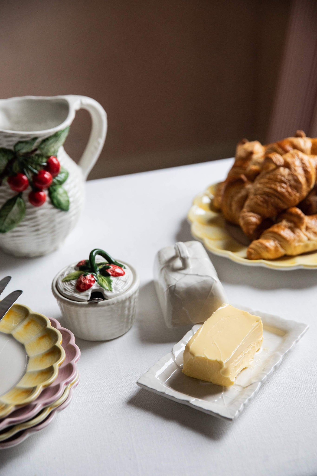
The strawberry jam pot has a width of 4 inches.
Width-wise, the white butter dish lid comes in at 3 inches.
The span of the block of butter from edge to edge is 2 inches.
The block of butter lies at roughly 24 inches from the camera.
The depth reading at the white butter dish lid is 27 inches.
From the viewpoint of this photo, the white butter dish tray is 24 inches away.
